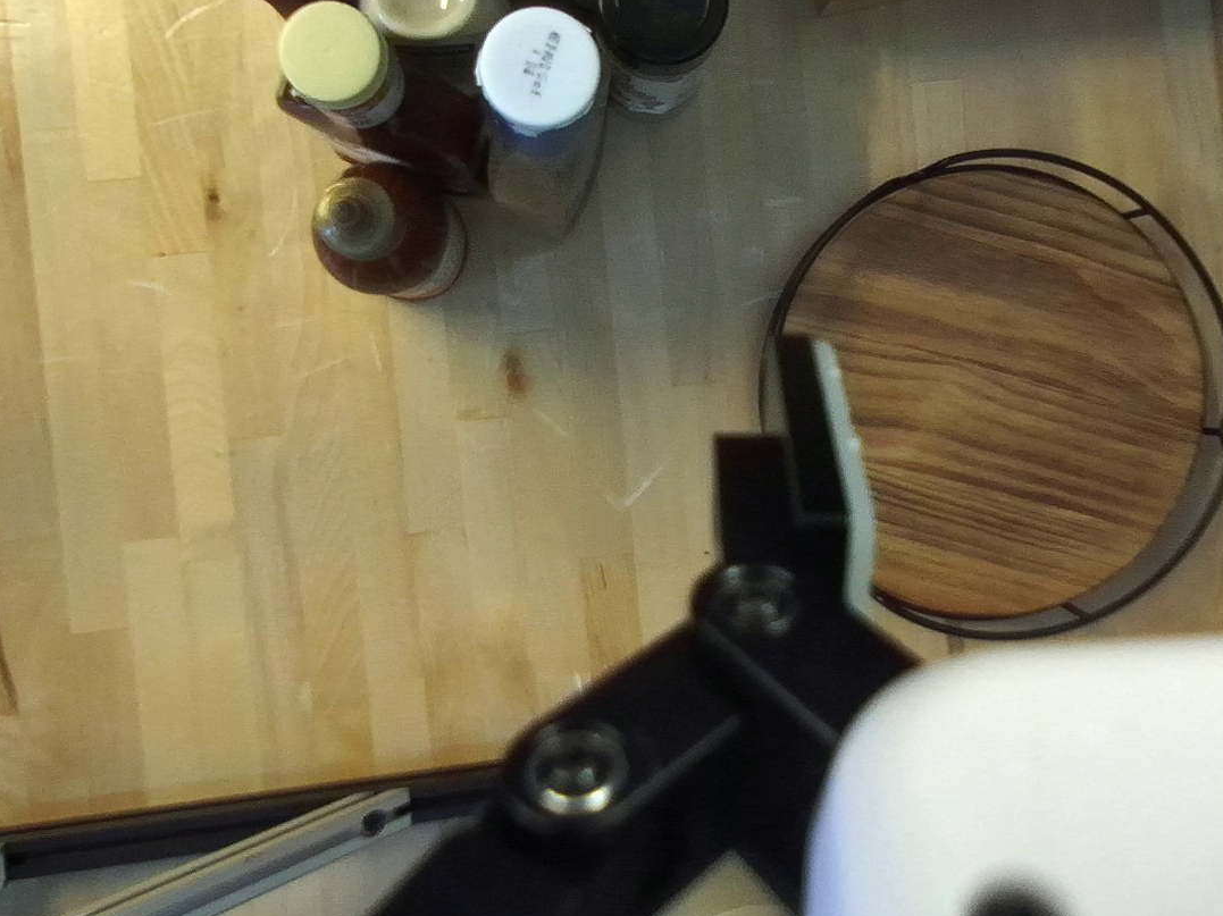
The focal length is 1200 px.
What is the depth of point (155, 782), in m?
0.601
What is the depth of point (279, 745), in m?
0.606
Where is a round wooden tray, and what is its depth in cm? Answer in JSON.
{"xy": [996, 307], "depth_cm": 60.8}
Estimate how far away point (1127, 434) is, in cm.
61.4
